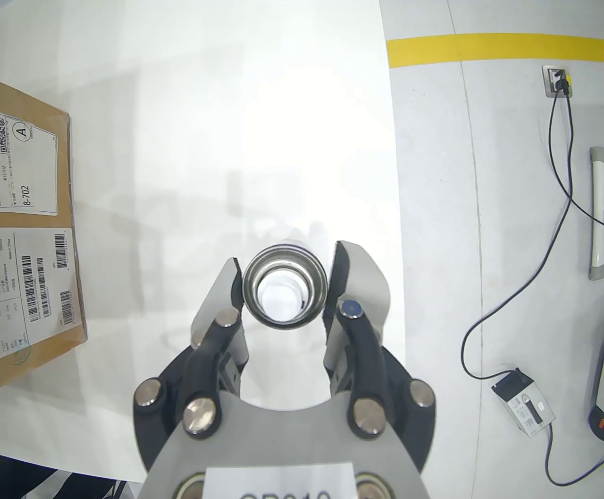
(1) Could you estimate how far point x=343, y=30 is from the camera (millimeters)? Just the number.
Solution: 178
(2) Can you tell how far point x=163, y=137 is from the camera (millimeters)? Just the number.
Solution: 201
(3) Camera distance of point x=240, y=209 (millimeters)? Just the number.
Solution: 205
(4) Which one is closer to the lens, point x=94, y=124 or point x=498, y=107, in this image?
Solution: point x=94, y=124
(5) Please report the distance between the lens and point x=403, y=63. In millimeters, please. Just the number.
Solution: 734
